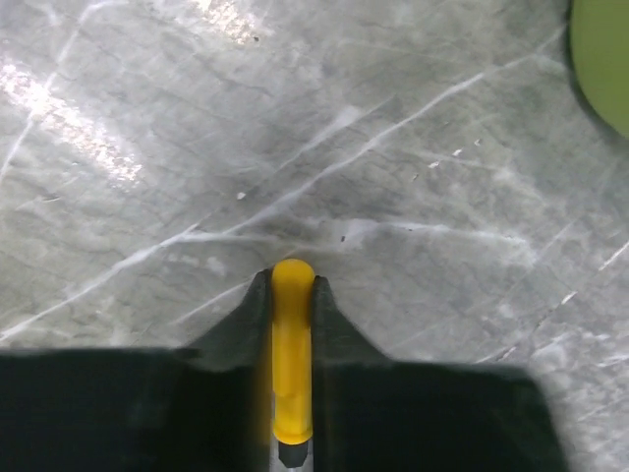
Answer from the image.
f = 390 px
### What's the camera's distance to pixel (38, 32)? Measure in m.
0.109m

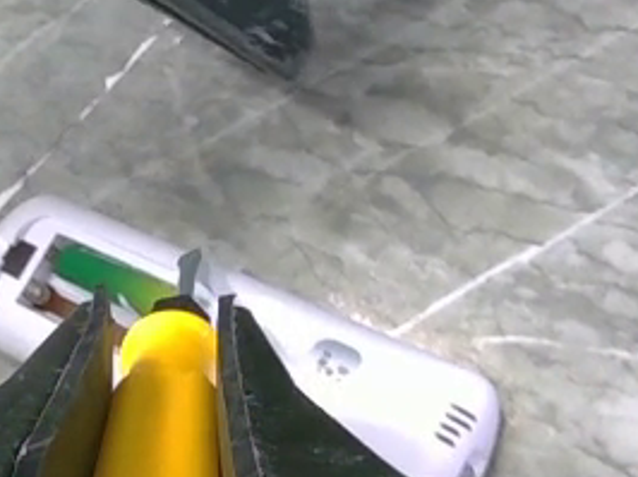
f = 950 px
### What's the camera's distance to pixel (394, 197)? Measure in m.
0.250m

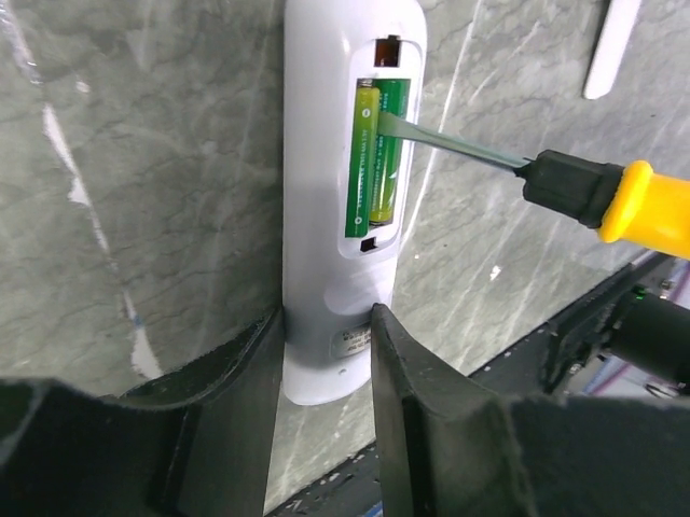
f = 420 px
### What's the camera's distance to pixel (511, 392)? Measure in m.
0.316m

